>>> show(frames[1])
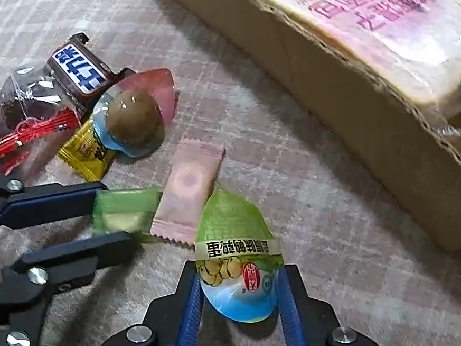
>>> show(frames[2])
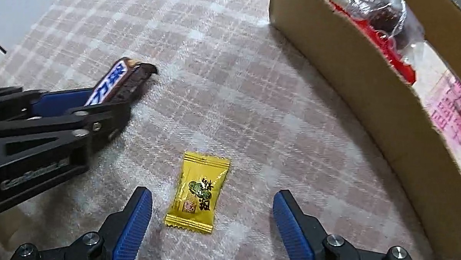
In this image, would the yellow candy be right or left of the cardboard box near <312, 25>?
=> left
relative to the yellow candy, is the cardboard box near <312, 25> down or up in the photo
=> up
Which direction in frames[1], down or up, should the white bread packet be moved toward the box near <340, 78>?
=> down
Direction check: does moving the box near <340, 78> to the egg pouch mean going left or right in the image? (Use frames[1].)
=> left
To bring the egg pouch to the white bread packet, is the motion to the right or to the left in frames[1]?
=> right
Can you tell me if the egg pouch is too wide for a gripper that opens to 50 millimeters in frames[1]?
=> no
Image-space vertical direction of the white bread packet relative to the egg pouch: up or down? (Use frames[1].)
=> up
